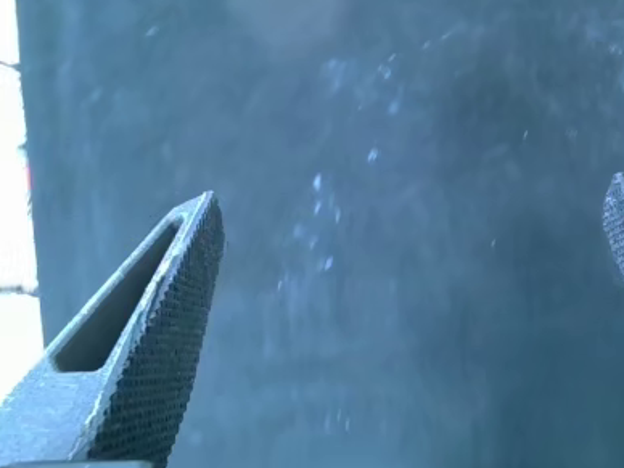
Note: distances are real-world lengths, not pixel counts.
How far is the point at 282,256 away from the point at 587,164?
21.0cm

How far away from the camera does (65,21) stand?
417 mm

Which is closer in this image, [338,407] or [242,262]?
[338,407]

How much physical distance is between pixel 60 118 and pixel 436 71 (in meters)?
0.280

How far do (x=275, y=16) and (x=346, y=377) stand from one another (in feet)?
0.843

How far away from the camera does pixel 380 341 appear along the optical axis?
33.5 cm

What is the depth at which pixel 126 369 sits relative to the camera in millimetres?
80

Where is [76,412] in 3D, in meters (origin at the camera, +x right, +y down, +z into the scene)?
(-0.031, 0.024, 0.073)

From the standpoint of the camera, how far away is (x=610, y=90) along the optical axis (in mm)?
317

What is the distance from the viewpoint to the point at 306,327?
0.347 meters

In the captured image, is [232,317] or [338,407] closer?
[338,407]

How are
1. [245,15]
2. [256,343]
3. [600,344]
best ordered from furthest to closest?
[245,15] → [256,343] → [600,344]

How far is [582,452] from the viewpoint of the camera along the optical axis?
11.83 inches

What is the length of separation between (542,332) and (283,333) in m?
0.166

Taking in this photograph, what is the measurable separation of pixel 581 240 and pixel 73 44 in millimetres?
394

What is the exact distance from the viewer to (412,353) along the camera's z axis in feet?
1.082

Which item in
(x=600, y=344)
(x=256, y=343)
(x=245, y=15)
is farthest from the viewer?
(x=245, y=15)

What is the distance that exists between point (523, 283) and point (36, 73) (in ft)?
1.278

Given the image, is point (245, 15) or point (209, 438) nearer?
point (209, 438)

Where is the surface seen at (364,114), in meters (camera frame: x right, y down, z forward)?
(0.037, -0.082, 0.354)

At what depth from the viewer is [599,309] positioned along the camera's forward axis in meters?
0.306

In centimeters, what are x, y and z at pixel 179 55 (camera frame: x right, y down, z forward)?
(-9.6, -13.1, 39.1)

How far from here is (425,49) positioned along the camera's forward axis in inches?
13.72
